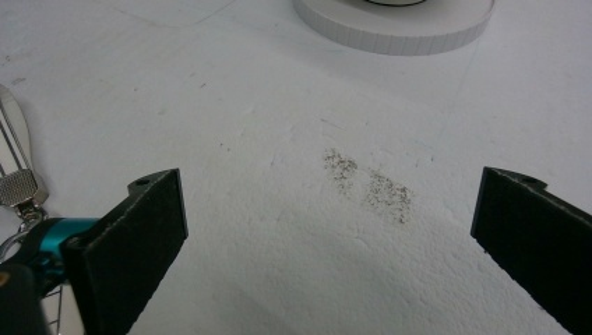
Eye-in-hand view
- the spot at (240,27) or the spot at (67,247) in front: The spot at (67,247)
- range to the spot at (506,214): 8.2 cm
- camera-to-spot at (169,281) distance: 12.6 cm
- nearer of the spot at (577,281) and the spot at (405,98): The spot at (577,281)
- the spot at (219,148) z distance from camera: 16.9 cm
